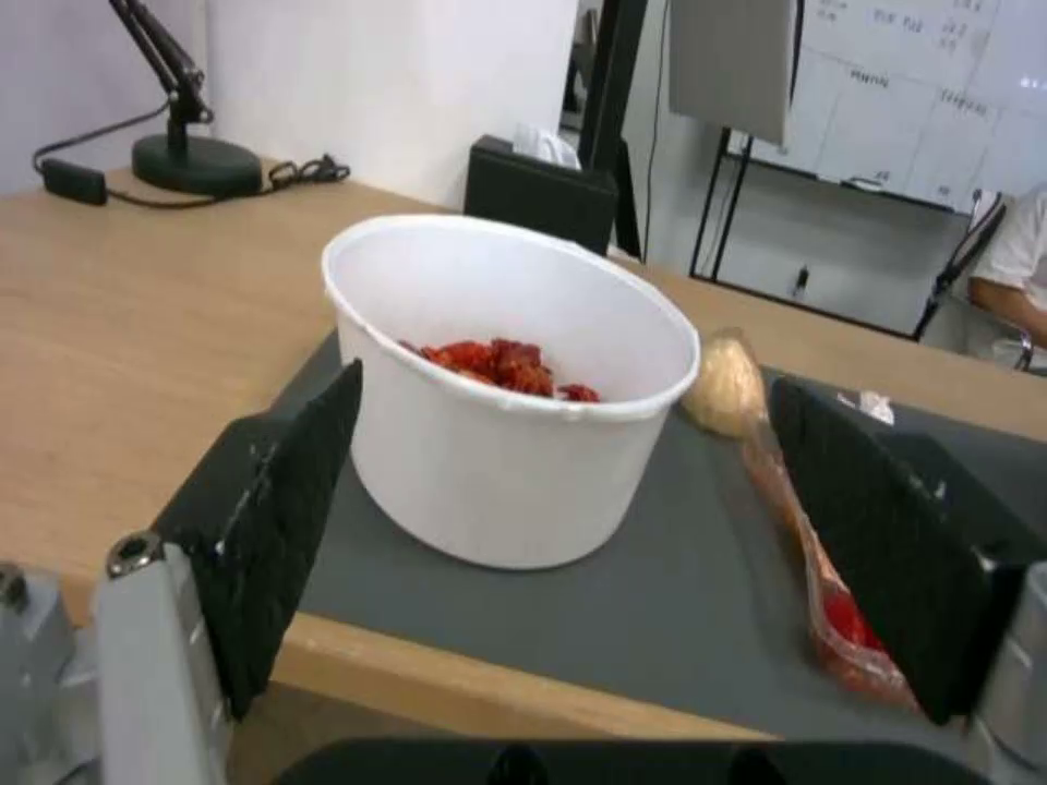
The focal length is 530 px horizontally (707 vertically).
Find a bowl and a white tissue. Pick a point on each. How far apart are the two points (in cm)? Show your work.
Bowl: pixel (503, 478), depth ≈ 25.5 cm
White tissue: pixel (536, 143), depth ≈ 71.6 cm
Difference across the image ≈ 28.7 cm
Depth difference = 71.6 - 25.5 = 46.1 cm
Straight-line distance = √(difference across the image² + depth difference²) = √(28.7² + 46.1²) = 54.3 cm
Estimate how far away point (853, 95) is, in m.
2.55
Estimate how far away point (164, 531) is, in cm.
7.9
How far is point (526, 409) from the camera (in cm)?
22.9
